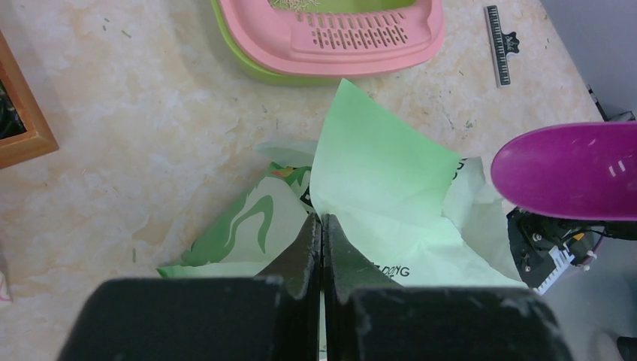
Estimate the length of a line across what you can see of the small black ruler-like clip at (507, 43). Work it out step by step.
Real size: about 4.7 cm
Edge pixels: (491, 47), (519, 42)
Apparent size = sqrt((519 - 491)^2 + (47 - 42)^2) = 28 px
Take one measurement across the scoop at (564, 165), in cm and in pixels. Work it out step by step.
Real size: about 5.6 cm
Edge pixels: (564, 125), (564, 217)
Apparent size = 217 - 125 = 92 px
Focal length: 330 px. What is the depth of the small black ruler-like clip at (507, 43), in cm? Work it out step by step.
Distance from the camera = focal length * real size / apparent size = 330 * 4.7 / 28 = 55.4 cm
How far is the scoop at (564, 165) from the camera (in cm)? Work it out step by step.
Distance from the camera = focal length * real size / apparent size = 330 * 5.6 / 92 = 20.1 cm
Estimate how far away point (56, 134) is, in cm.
32.9
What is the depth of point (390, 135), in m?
0.16
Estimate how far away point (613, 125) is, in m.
0.19
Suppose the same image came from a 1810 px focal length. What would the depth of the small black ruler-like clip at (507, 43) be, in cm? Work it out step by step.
Distance from the camera = focal length * real size / apparent size = 1810 * 4.7 / 28 = 303.8 cm
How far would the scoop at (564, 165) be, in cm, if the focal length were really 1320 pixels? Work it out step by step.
Distance from the camera = focal length * real size / apparent size = 1320 * 5.6 / 92 = 80.3 cm
